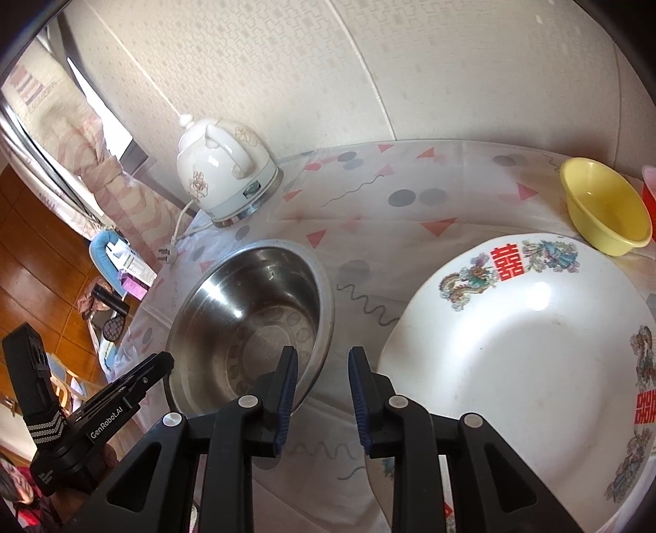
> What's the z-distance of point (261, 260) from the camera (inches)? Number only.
8.3
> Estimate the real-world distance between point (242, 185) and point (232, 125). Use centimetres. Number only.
10.3
